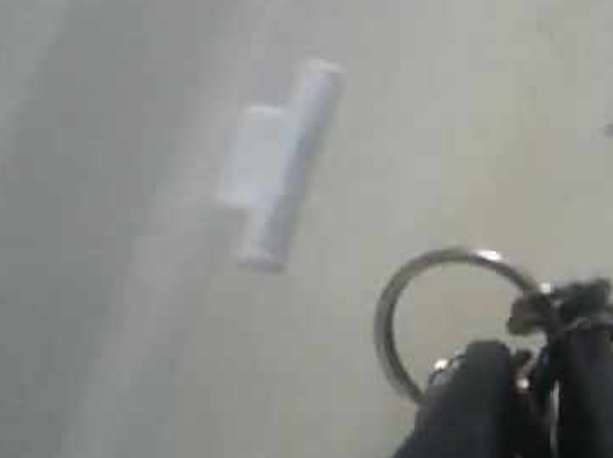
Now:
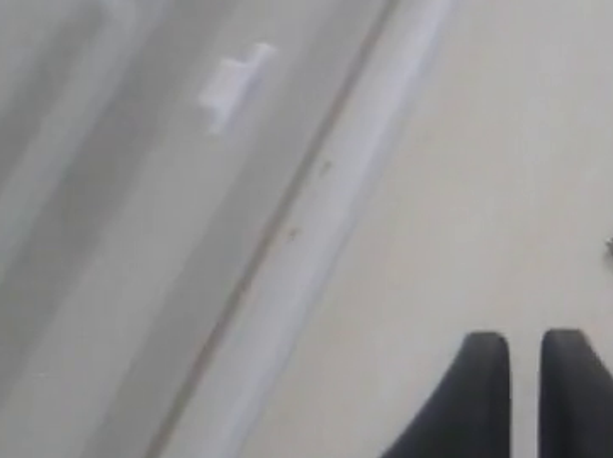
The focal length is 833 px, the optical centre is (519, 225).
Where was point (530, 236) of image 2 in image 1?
[377, 247]
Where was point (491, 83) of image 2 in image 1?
[319, 59]
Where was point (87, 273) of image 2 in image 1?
out of view
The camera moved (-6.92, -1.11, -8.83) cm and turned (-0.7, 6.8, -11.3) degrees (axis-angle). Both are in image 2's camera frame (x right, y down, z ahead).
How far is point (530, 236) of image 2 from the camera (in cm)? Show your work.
Match in image 1: (377, 247)
Lens distortion: small
Without the rotation = (377, 247) rotated by (0.7, -6.8, 11.3) degrees = (273, 198)
Shift in x = 273 - 530 = -257 px
Pixels from centre = 273 - 519 = -246 px
Depth = (focal length · move right - pixels from centre · move ahead) / shift = (833 · (-6.92) - (-246) · (-8.83)) / (-257) = (-5764.36 - 2172.18) / (-257) = -7936.54 / (-257) = 30.9 cm
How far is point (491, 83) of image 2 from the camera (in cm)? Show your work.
Match in image 1: (319, 59)
Lens distortion: small
Without the rotation = (319, 59) rotated by (0.7, -6.8, 11.3) degrees = (250, -5)
Shift in x = 250 - 491 = -241 px
Pixels from centre = 250 - 519 = -269 px
Depth = (focal length · move right - pixels from centre · move ahead) / shift = (833 · (-6.92) - (-269) · (-8.83)) / (-241) = (-5764.36 - 2375.27) / (-241) = -8139.63 / (-241) = 33.8 cm
